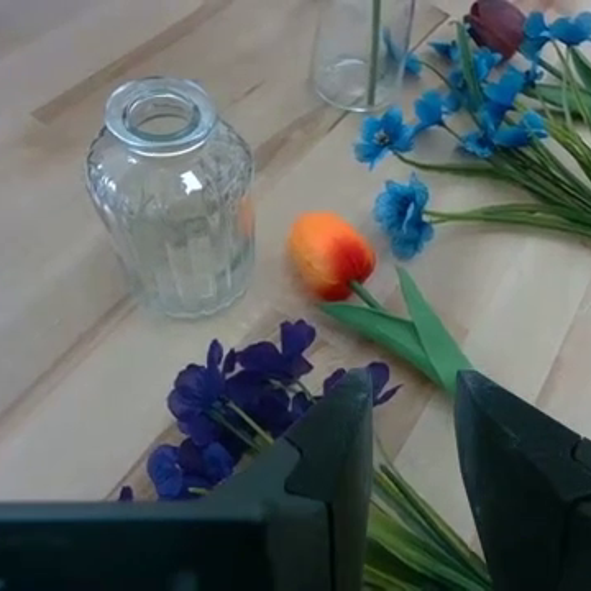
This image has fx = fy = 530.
Reading the photo right to left like a line of Arabic text, do you come to the bloom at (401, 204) before or after the photo's centre?
Answer:
before
If the bloom were pushed a little toward the right edge of the frame, would it get farther from the centre?
Answer:
yes
